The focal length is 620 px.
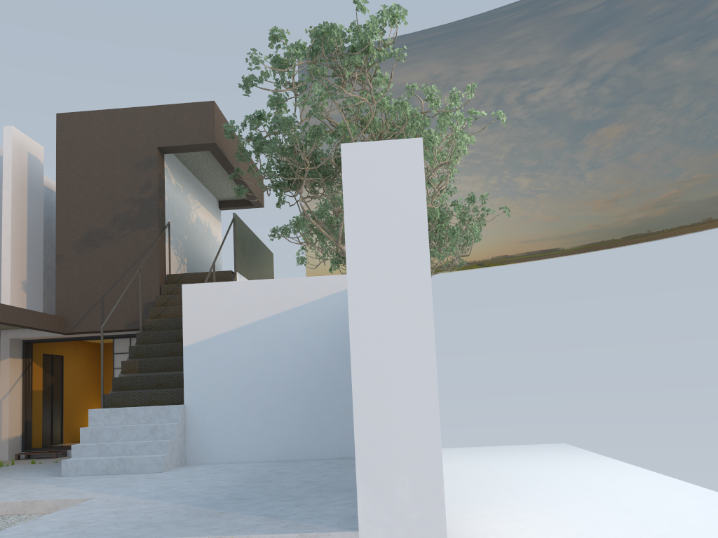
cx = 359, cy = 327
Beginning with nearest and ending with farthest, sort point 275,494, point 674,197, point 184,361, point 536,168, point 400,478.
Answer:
point 400,478 → point 275,494 → point 184,361 → point 674,197 → point 536,168

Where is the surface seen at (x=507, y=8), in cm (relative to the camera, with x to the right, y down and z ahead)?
(502, -1083, 2097)

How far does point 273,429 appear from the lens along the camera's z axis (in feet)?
24.8

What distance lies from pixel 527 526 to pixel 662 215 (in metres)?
14.1

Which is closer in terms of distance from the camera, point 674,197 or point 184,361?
point 184,361

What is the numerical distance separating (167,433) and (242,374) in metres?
1.11

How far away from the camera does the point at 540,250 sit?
19.8 metres

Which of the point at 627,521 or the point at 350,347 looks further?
the point at 627,521

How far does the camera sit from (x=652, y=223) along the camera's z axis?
1791 cm

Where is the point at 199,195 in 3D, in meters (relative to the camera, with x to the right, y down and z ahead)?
(-3.21, -2.66, 12.45)

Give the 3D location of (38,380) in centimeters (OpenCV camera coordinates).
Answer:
(-582, 97, 1123)

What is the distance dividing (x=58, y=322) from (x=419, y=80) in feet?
54.2

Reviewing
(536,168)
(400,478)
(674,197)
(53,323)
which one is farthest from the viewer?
(536,168)

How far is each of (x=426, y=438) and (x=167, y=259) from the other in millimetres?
8126

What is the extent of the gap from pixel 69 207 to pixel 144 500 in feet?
23.3

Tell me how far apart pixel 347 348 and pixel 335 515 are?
3.80 m

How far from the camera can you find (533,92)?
2032cm

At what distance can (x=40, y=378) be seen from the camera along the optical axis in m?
11.3

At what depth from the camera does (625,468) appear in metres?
10.7

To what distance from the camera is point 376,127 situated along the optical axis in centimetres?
899

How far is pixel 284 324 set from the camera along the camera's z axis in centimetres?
769

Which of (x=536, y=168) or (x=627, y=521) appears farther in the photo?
(x=536, y=168)

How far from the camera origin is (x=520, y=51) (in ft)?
67.7
